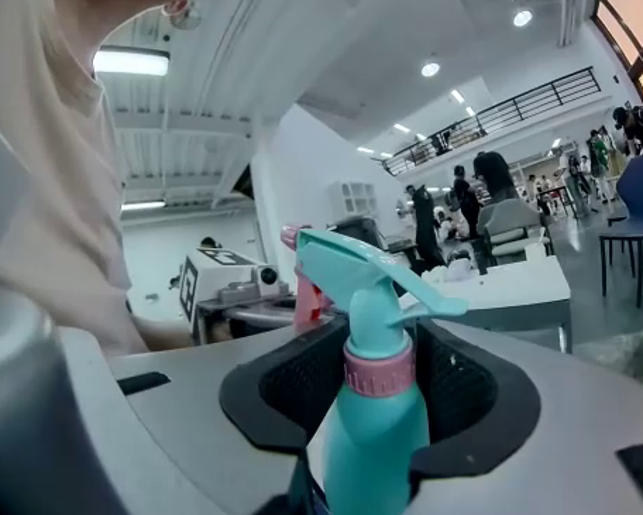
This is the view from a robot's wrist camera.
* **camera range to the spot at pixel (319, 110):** 6.40 m
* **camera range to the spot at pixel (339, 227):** 2.18 m
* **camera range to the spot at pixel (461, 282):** 0.86 m
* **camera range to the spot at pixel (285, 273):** 2.23 m
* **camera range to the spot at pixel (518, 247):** 1.05 m
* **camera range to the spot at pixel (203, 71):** 1.46 m
